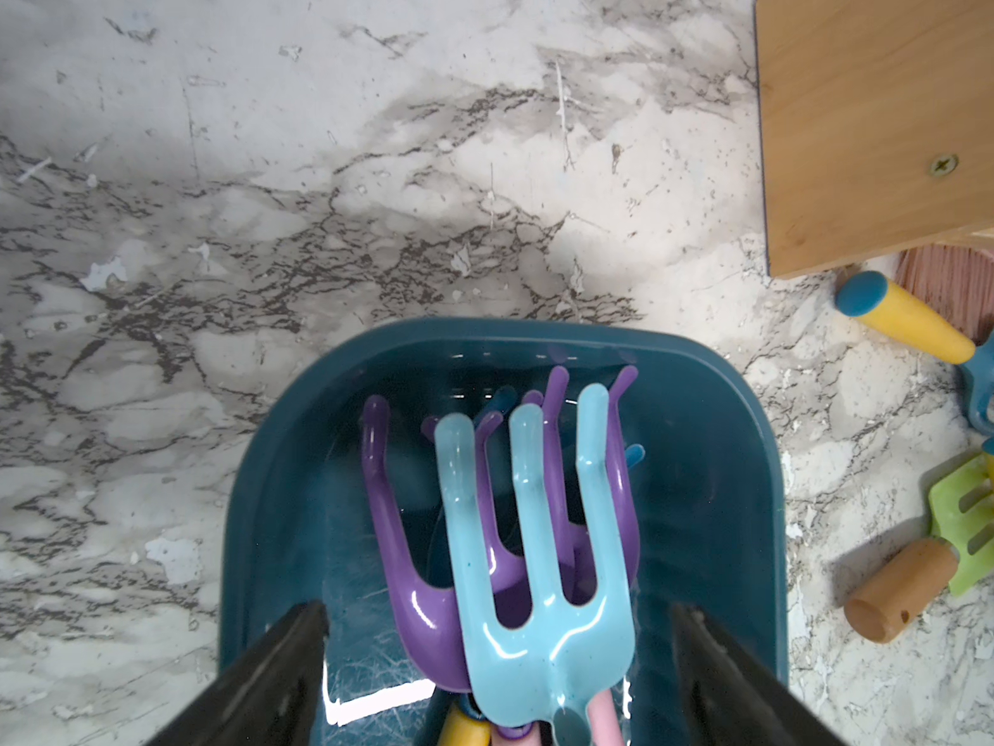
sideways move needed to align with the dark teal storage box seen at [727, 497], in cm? 8.7 cm to the right.
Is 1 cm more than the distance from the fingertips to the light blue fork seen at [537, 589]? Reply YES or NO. NO.
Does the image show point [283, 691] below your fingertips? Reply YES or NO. YES.
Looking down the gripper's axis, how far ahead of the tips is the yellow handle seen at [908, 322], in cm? 16.8 cm.
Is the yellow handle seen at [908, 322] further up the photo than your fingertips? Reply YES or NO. YES.
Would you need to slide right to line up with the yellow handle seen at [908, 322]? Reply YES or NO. YES.
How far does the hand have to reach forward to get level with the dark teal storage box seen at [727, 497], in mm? 62 mm.
